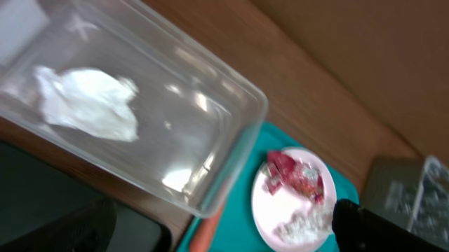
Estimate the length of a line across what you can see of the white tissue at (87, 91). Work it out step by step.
True span: about 8.6 cm
Opposite edges: (83, 130), (90, 68)
Span in pixels = sqrt((90 - 83)^2 + (130 - 68)^2) = 62 px
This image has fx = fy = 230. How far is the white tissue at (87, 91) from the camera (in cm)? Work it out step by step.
Distance from the camera = focal length * true span / span in pixels = 230 * 8.6 / 62 = 31.9 cm
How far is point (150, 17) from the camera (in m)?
0.271
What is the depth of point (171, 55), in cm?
37.2
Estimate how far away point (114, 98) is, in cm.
32.1
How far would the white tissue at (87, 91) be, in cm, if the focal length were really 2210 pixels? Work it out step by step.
Distance from the camera = focal length * true span / span in pixels = 2210 * 8.6 / 62 = 306.5 cm
